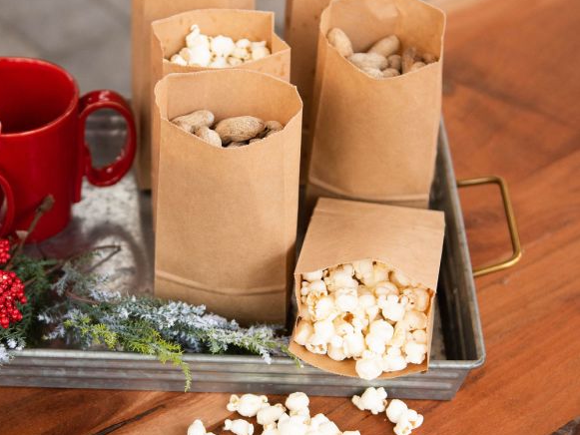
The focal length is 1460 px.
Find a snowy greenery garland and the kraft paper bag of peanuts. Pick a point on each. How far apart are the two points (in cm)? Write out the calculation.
Snowy greenery garland: pixel (45, 316), depth ≈ 85.1 cm
Kraft paper bag of peanuts: pixel (228, 197), depth ≈ 81.4 cm
Offset in the image plane ≈ 12.5 cm
Depth offset = 85.1 - 81.4 = 3.7 cm
Straight-line distance = √(offset in the image plane² + depth offset²) = √(12.5² + 3.7²) = 13.0 cm
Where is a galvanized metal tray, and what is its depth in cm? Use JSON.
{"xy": [135, 275], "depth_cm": 92.5}
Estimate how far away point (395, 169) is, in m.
0.892
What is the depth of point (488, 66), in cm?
110.7
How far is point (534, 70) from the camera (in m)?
1.101
